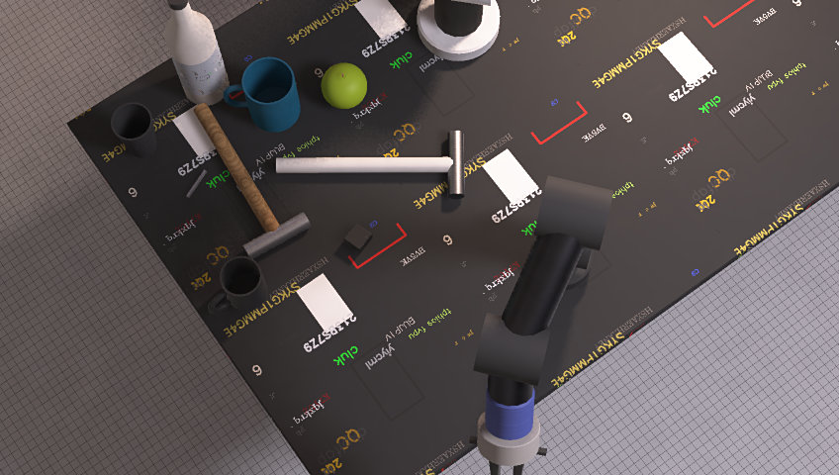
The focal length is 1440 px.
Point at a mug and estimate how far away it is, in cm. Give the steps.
Pixel: (268, 89)
Endpoints: (245, 71), (295, 121)
Apparent size = √((295 - 245)² + (121 - 71)²) = 71 px
True size ≈ 11.6 cm
Distance from the camera = focal length × true size / apparent size = 1440 × 11.6 / 71 = 235.3 cm
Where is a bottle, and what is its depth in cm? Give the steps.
Pixel: (195, 53)
Endpoints: (172, 57), (217, 44)
Apparent size = √((217 - 172)² + (57 - 44)²) = 47 px
True size ≈ 7.2 cm
Distance from the camera = focal length × true size / apparent size = 1440 × 7.2 / 47 = 220.6 cm
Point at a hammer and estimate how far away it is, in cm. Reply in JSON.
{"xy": [250, 191], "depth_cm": 232.0}
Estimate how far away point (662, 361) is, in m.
2.932
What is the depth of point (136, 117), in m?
2.336
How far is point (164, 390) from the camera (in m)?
2.922
